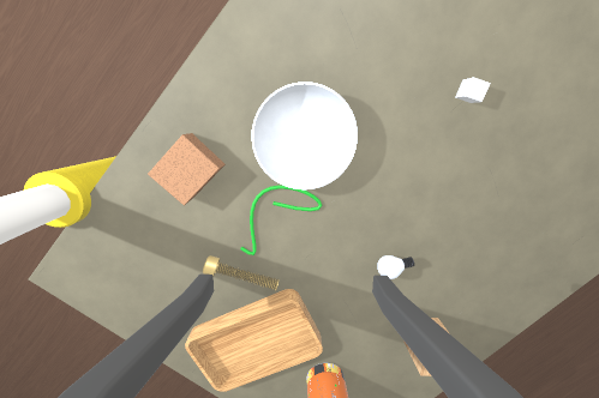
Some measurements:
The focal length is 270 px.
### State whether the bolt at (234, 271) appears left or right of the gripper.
left

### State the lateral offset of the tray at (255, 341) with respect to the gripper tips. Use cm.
left: 7.4 centimetres

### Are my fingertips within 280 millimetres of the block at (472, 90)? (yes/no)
no

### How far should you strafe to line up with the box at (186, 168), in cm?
left: 15.3 centimetres

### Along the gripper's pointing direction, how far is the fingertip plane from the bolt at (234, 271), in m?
0.279 metres

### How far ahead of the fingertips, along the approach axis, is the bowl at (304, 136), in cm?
28.5 centimetres

